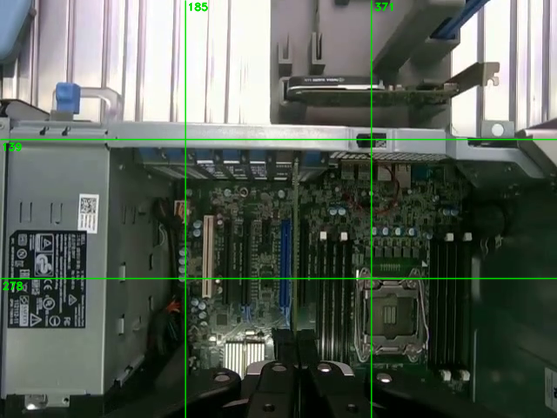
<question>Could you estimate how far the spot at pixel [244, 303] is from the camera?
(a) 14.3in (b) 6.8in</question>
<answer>(a) 14.3in</answer>
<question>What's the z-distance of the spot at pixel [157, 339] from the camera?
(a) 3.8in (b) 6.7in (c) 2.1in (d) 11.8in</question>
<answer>(d) 11.8in</answer>
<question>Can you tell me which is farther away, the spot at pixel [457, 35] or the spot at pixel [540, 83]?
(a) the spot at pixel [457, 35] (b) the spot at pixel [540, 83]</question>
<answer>(b) the spot at pixel [540, 83]</answer>
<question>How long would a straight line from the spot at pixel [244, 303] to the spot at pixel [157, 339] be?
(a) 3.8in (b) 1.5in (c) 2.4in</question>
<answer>(a) 3.8in</answer>
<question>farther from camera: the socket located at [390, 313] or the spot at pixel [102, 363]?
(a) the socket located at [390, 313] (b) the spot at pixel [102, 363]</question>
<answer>(a) the socket located at [390, 313]</answer>
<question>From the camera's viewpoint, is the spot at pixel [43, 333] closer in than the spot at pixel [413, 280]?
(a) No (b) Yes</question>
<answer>(b) Yes</answer>
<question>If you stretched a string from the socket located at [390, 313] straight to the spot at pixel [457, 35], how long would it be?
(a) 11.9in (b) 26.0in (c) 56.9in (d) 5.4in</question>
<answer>(a) 11.9in</answer>
